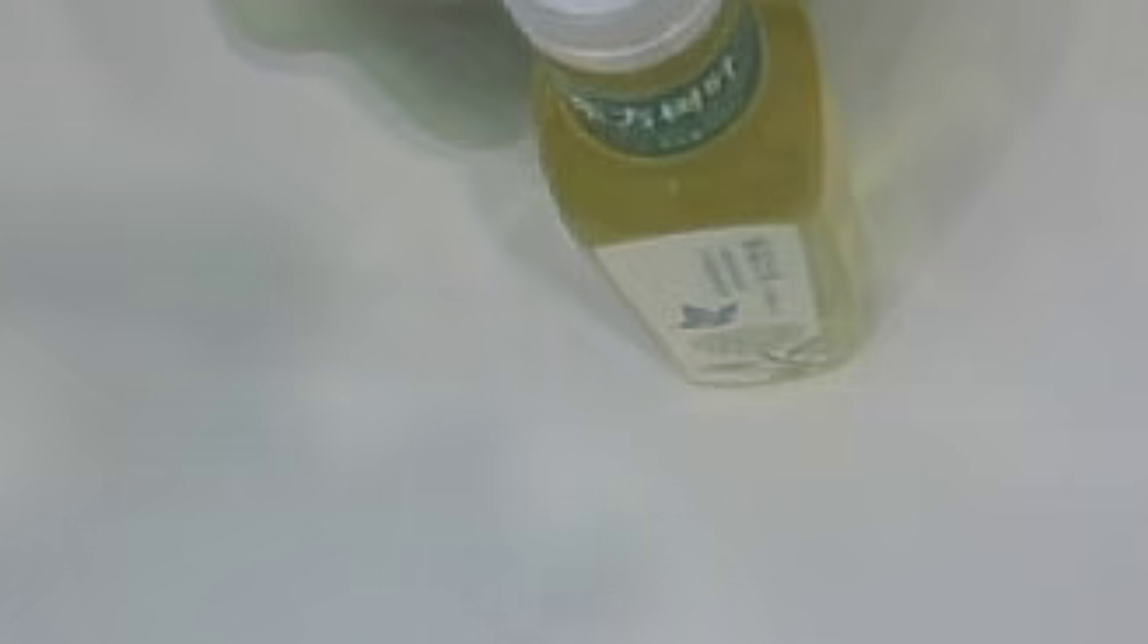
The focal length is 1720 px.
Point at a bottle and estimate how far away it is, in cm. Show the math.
Location: (694, 166)
Endpoints: (542, 134), (816, 62)
Apparent size = √((816 − 542)² + (134 − 62)²) = 283 px
Real size ≈ 5.7 cm
Depth = focal length × real size / apparent size = 1720 × 5.7 / 283 = 34.6 cm
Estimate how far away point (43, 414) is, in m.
0.497
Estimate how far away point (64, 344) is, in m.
0.503
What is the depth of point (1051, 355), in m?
0.468
